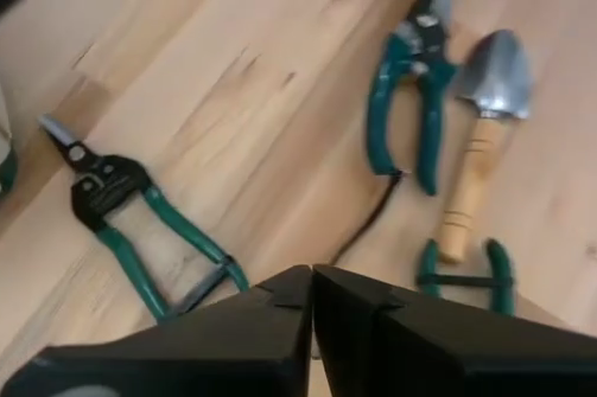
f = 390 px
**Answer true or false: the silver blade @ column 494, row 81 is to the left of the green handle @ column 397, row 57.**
false

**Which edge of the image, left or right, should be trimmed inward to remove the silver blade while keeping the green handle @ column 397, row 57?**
right

